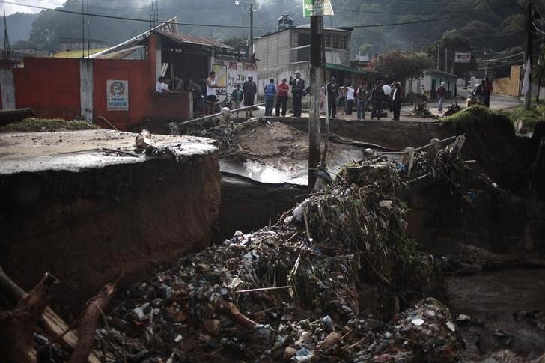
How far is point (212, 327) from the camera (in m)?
3.822
